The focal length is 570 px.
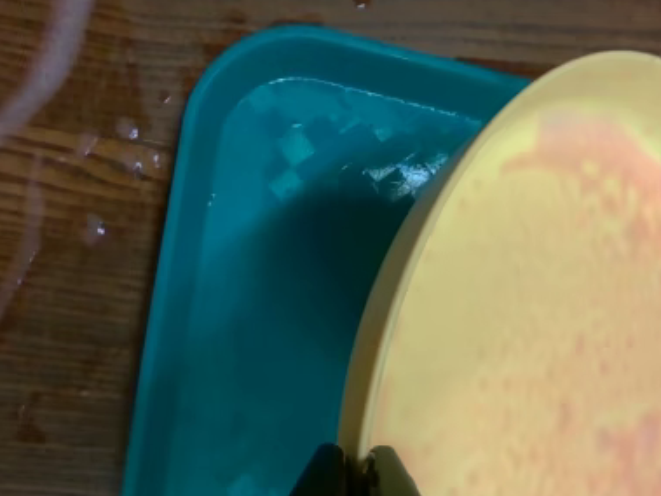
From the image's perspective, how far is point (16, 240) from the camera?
217 mm

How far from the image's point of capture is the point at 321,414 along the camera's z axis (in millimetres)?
233

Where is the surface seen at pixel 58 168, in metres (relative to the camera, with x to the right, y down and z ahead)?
(-0.103, -0.030, 0.221)

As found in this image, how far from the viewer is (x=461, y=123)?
24.9 centimetres

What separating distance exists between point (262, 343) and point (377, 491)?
16.0 centimetres

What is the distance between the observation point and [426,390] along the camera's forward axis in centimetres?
11.7

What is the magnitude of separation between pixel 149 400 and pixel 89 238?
6.6cm

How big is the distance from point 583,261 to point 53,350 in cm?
19.0

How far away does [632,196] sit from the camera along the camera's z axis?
0.500ft

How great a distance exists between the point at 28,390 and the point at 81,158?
0.296 feet

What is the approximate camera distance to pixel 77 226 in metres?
0.221

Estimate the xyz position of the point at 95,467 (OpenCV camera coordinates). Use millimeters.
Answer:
(-91, 85, 219)

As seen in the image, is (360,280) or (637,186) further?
(360,280)

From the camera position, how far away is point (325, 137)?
0.238m

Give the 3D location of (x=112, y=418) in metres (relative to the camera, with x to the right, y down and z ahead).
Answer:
(-0.085, 0.066, 0.221)

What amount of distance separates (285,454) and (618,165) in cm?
16.5

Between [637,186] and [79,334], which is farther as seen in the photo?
[79,334]

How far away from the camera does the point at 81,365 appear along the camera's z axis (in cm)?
21.9

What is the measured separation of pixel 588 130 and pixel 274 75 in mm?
133

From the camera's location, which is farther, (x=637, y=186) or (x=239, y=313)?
(x=239, y=313)

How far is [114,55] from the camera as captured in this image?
226 millimetres
